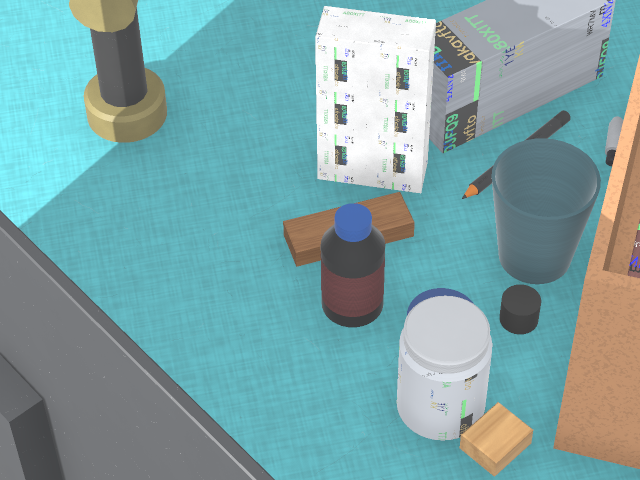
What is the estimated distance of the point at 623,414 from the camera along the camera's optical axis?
1.245 m

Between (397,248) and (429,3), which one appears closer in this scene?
(397,248)

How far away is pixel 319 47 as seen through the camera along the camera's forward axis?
1.364m

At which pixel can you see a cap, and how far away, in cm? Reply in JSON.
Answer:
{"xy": [520, 309], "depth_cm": 136.2}

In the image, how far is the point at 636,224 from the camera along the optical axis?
1.451 m

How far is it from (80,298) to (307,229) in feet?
1.923

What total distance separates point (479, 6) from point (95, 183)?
1.267 ft

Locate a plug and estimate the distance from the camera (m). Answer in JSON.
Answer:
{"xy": [613, 139], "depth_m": 1.501}

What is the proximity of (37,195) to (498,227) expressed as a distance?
1.381 feet

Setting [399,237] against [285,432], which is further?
[399,237]

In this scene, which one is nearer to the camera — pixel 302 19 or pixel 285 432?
pixel 285 432

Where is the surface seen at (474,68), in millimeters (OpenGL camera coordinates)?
(137, 152, -1447)

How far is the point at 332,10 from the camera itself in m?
1.375

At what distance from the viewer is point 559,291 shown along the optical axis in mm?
1408

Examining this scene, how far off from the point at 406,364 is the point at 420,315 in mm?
39

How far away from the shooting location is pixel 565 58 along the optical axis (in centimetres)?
151.6

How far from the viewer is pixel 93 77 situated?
60.35 inches

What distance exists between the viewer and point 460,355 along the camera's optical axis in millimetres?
1234

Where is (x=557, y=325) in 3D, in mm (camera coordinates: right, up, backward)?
(201, -72, -1385)
